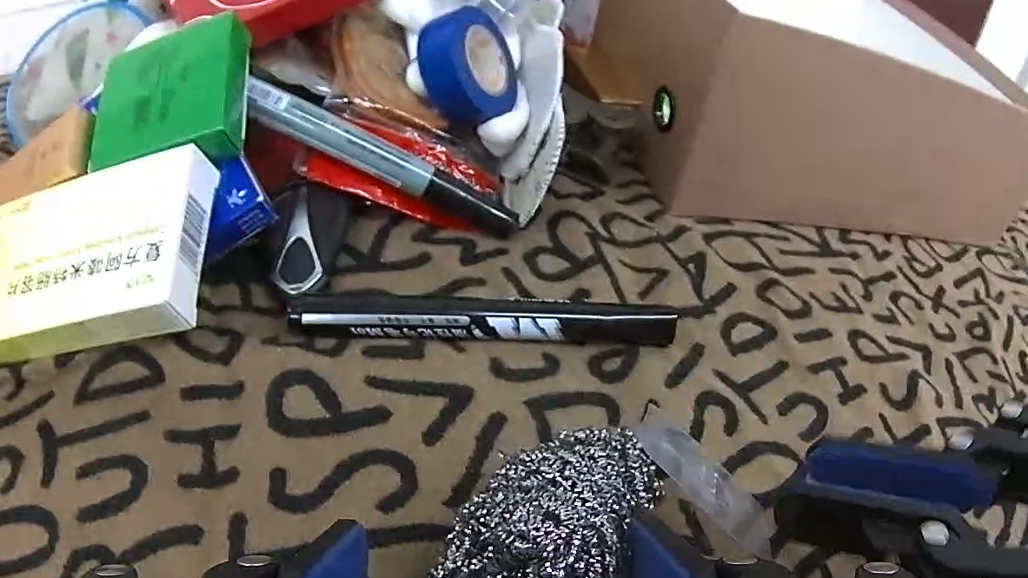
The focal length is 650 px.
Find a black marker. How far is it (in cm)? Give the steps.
Position in the image: (483, 326)
Opposite edges: (287, 312), (676, 327)
Apparent size = √((676 − 287)² + (327 − 312)²) = 389 px
True size ≈ 14.6 cm
Depth = focal length × true size / apparent size = 650 × 14.6 / 389 = 24.4 cm
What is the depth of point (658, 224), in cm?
31.5
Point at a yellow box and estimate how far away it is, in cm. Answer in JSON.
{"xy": [75, 272], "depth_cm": 18.3}
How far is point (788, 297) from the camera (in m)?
0.29
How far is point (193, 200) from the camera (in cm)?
19.9
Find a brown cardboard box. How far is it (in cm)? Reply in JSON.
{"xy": [822, 124], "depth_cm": 28.8}
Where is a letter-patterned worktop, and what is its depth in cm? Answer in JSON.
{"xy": [127, 420], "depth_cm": 19.0}
